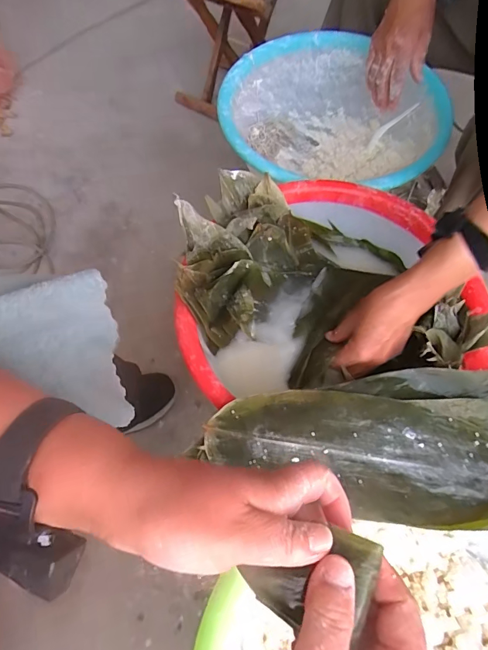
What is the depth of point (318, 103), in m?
0.602
